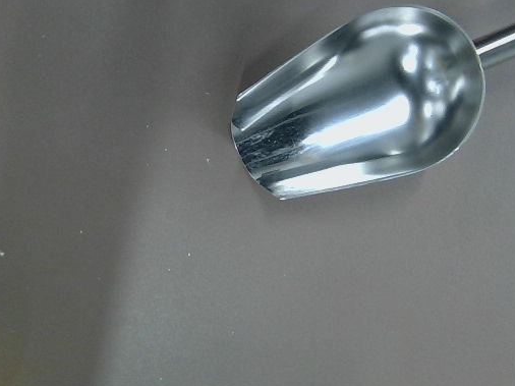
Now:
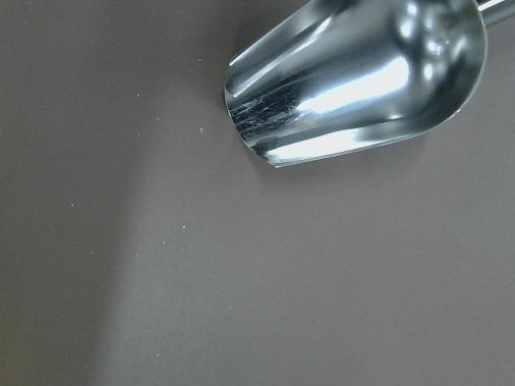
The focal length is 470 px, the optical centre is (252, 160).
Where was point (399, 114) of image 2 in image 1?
[399, 150]
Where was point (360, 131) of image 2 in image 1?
[362, 166]
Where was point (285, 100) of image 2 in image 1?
[290, 133]
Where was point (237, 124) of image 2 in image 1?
[243, 156]
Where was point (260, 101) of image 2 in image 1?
[265, 134]
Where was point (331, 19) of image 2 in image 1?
[337, 58]
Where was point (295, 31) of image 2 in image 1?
[302, 68]
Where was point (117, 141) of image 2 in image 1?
[126, 170]
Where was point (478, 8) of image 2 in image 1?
[477, 52]
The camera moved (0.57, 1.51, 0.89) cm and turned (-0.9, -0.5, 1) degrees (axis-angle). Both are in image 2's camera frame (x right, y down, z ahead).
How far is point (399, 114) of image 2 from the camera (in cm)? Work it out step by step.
In image 1: (399, 150)
Lens distortion: small
Without the rotation = (399, 150) rotated by (0.9, 0.5, -1) degrees = (403, 140)
Parallax in y = 140 − 114 = 26 px
Pixels from centre = 140 − 160 = -20 px
Depth = (focal length × move down − pixels from centre × move ahead) ÷ parallax = (470 × 1.51 − (-20) × 0.89) ÷ 26 = (709.7 − (-17.8)) ÷ 26 = 727.5 ÷ 26 = 28.0 cm
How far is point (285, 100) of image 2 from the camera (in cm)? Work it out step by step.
In image 1: (290, 133)
Lens distortion: small
Without the rotation = (290, 133) rotated by (0.9, 0.5, -1) degrees = (294, 125)
Parallax in y = 125 − 100 = 25 px
Pixels from centre = 125 − 160 = -35 px
Depth = (focal length × move down − pixels from centre × move ahead) ÷ parallax = (470 × 1.51 − (-35) × 0.89) ÷ 25 = (709.7 − (-31.15)) ÷ 25 = 740.85 ÷ 25 = 29.6 cm
